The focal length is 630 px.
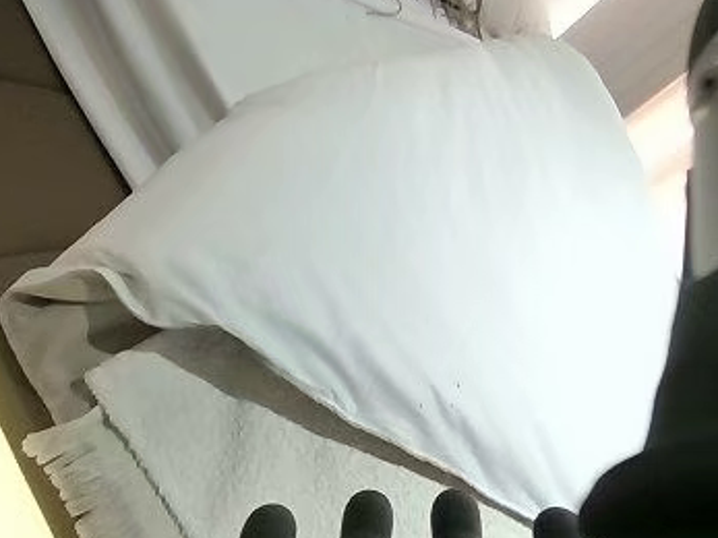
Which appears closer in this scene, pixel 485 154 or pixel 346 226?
pixel 346 226

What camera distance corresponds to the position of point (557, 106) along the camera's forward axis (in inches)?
43.02

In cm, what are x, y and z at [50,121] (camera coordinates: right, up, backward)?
(-30.8, 14.5, -70.7)

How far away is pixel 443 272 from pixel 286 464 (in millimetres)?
218

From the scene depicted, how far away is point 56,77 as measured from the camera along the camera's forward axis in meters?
0.74

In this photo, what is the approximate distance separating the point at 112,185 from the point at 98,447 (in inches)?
11.97

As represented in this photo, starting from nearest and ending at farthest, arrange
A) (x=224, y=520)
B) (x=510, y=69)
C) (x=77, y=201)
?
(x=224, y=520)
(x=77, y=201)
(x=510, y=69)

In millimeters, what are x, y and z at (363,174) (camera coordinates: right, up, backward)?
(7, 83, -603)

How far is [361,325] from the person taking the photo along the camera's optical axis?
49.5cm

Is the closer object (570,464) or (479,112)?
(570,464)

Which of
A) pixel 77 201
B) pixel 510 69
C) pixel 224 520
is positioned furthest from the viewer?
pixel 510 69

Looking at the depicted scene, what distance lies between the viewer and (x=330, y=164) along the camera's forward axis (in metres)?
0.59

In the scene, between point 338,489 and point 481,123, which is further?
point 481,123

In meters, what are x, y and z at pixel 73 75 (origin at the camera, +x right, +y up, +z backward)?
(-0.297, 0.199, -0.742)

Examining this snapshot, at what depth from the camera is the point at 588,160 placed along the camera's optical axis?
1.04 meters

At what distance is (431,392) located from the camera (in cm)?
49.1

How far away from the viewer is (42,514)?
0.53 metres

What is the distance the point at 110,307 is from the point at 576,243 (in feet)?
1.80

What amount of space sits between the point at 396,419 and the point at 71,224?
1.238 feet

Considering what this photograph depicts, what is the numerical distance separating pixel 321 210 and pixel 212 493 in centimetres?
24.7

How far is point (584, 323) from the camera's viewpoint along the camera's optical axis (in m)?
0.68

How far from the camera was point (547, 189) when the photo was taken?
0.84m

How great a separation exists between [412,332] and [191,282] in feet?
0.57
